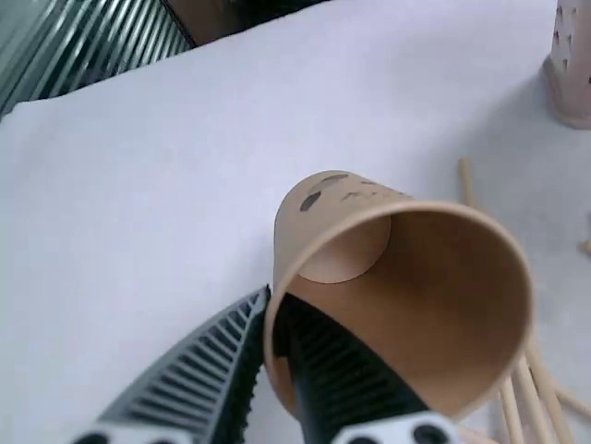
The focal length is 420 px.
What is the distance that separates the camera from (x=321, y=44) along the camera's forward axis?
0.360 meters

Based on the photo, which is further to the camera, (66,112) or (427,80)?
(66,112)

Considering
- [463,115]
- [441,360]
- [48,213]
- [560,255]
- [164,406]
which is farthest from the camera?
[48,213]

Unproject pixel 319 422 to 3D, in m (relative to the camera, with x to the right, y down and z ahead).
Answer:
(0.007, 0.042, 0.087)

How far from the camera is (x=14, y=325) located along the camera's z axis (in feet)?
1.006

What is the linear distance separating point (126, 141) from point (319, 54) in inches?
7.44

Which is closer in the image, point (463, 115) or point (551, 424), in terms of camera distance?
point (551, 424)

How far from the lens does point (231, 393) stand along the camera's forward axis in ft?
0.302

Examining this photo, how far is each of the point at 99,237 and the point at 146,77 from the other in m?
0.191

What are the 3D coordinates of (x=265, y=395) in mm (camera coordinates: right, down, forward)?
(-11, 92, 217)

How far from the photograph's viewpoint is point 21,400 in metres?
0.270

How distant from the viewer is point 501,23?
0.298 meters

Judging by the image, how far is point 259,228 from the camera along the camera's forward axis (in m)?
0.273

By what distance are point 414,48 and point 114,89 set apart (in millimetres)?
302

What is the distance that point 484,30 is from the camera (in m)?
0.300

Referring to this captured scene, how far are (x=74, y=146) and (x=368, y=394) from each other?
40.2 cm

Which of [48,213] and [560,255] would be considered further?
[48,213]

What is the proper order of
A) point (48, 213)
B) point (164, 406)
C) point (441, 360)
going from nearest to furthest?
point (164, 406)
point (441, 360)
point (48, 213)

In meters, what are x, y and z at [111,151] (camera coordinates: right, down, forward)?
(-0.160, -0.060, 0.383)

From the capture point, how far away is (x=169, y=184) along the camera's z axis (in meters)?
0.327

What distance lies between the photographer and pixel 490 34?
296mm

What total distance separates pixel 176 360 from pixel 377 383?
0.046 meters

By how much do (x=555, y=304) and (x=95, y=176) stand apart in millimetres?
349
